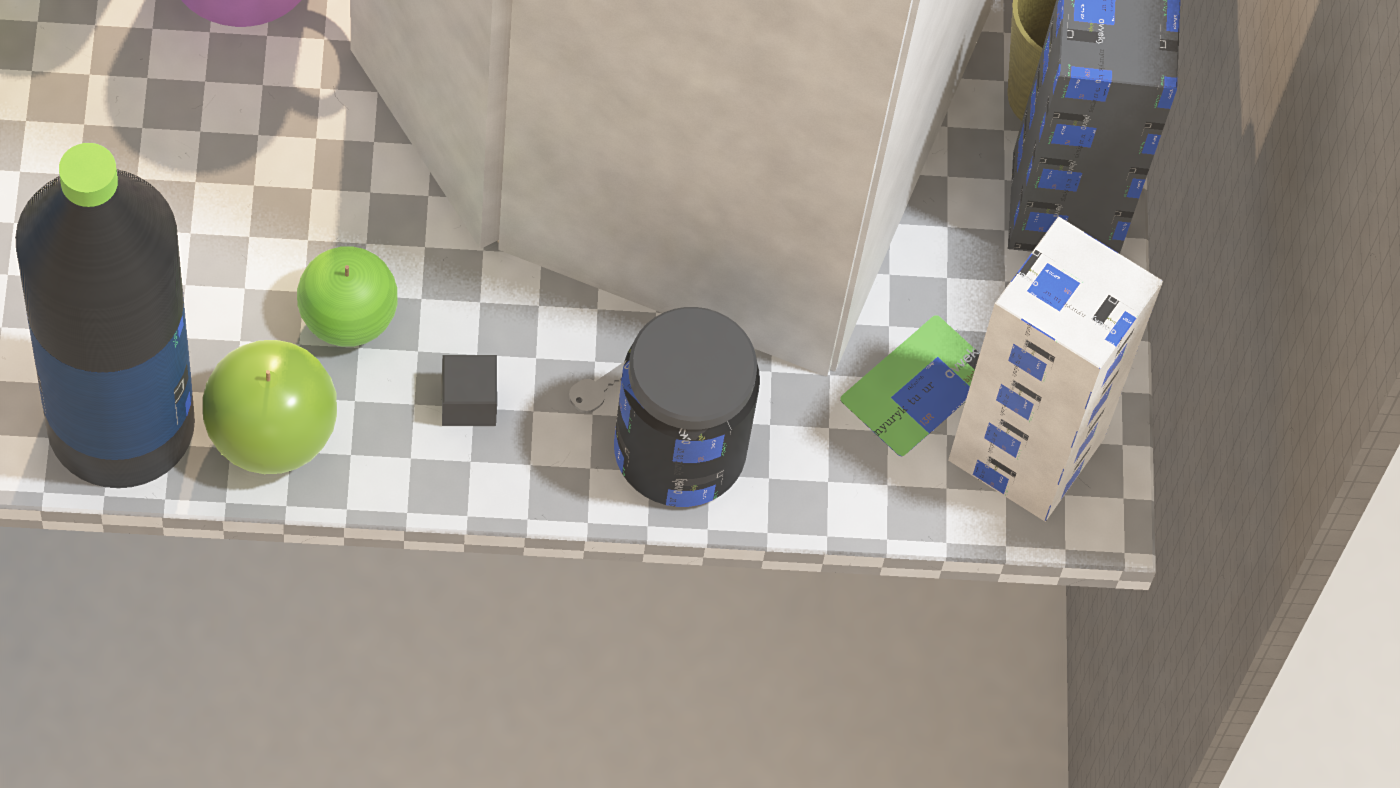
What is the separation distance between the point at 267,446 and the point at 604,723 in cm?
95.1

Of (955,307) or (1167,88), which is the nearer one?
(1167,88)

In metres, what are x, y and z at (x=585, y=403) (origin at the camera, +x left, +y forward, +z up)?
(0.069, 2.455, -0.006)

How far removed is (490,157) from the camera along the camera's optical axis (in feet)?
7.868

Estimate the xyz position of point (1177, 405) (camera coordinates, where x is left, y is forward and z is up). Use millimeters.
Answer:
(-336, 2863, -8)

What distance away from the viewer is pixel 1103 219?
8.141 feet

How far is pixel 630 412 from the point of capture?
7.732 ft

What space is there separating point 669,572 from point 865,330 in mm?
873

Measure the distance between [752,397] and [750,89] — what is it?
0.214m

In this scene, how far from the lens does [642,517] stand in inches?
95.61

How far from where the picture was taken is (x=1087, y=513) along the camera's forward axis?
245.1 centimetres

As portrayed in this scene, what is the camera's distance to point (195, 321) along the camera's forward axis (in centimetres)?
246.5

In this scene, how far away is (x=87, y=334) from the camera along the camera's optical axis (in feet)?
7.323

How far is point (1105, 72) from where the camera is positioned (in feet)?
7.672

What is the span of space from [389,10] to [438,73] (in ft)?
0.196

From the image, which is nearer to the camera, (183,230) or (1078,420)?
(1078,420)

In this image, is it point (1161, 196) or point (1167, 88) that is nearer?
point (1167, 88)

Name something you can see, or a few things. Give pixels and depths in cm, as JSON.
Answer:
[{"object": "key", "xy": [593, 390], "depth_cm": 245.9}, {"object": "bottle", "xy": [107, 321], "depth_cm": 221.9}]
